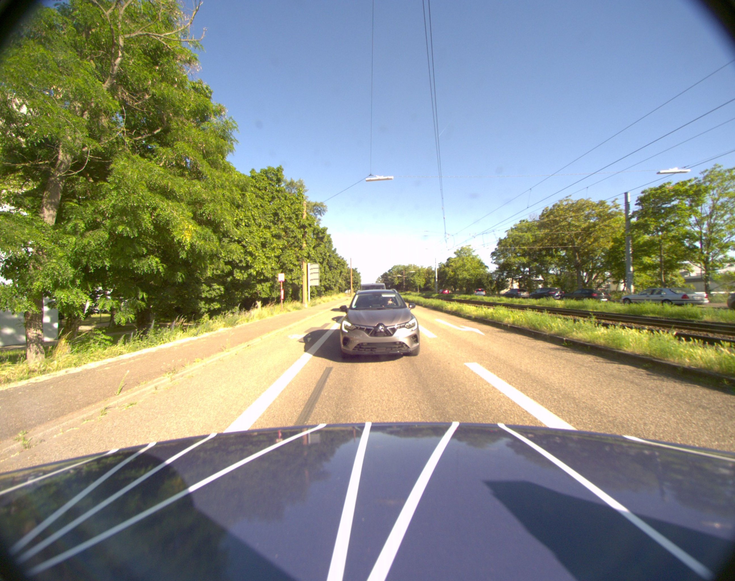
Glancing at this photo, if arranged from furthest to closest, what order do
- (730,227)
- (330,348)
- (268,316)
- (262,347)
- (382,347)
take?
(730,227) > (268,316) > (262,347) > (330,348) > (382,347)

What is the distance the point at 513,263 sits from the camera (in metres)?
45.1

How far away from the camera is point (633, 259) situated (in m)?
31.3

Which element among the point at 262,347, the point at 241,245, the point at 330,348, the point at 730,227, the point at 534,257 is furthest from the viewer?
the point at 534,257

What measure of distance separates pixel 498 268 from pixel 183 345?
57557 millimetres

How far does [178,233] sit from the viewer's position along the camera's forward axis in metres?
5.49

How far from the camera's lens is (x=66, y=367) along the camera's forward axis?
569cm

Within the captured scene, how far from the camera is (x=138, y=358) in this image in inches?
274

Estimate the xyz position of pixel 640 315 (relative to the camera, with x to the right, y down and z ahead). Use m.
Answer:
(12.90, 1.05, 12.29)

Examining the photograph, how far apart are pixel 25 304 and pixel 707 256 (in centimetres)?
4346

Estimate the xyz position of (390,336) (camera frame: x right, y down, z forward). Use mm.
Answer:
(448, 886, 5301)

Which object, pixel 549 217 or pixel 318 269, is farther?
pixel 549 217

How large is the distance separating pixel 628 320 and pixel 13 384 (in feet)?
65.3

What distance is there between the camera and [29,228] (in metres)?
5.78

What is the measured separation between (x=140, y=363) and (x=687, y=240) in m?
37.6

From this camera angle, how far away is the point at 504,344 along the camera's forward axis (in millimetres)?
7421

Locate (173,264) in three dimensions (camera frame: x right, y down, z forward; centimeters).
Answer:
(-636, -93, 838)

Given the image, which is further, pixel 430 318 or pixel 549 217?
pixel 549 217

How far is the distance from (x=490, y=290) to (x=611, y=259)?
27838mm

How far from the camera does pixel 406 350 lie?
5248 mm

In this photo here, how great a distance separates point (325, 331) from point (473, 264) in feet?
208

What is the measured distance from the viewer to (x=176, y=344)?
8612mm
